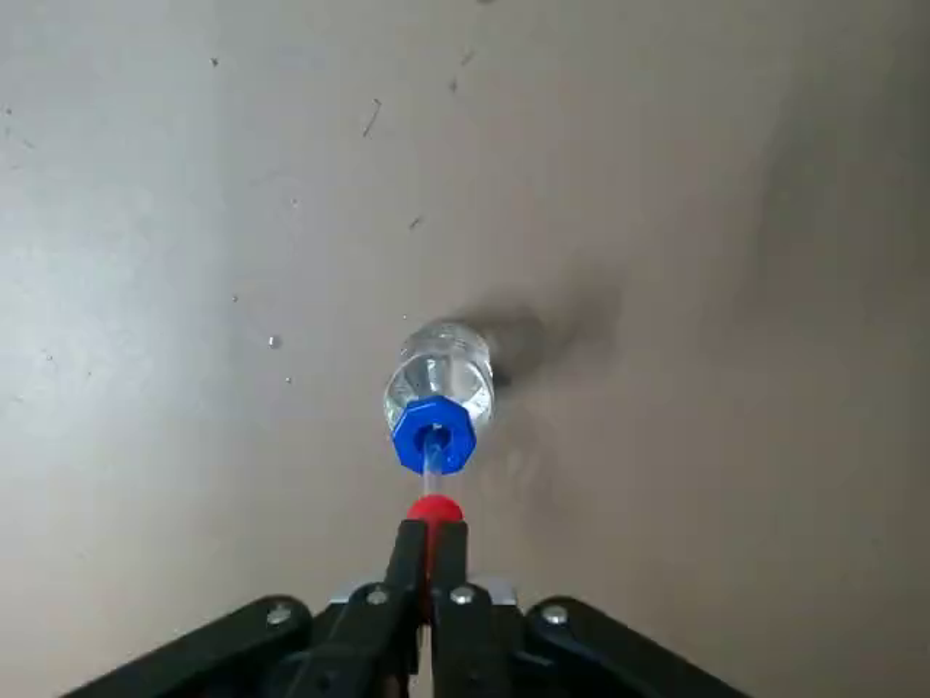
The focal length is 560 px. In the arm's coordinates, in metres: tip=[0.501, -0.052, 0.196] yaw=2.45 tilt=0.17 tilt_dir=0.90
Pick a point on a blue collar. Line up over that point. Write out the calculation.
Blue collar: pixel (435, 429)
Spot straight below the gripper: (446, 420)
Error right in the picture: about -0.005 m
Error up in the picture: about -0.007 m
Picture right, in the arm's axes = (cos(yaw), sin(yaw)) = (cos(2.45), sin(2.45)) = (-0.770, 0.638)
Picture up, in the arm's axes = (-sin(yaw), cos(yaw)) = (-0.638, -0.770)
Move = error right * picture right + error up * picture up = -0.005 * (-0.770, 0.638) + (-0.007) * (-0.638, -0.770) = (0.008, 0.002) m
Target = tip + move = (0.501, -0.052) + (0.008, 0.002) = (0.509, -0.050) m
Length of the move = sqrt(0.008^2 + 0.002^2) = 0.008 m
Already lined up (within 0.02 m)? 0.008 < 0.02, so yes
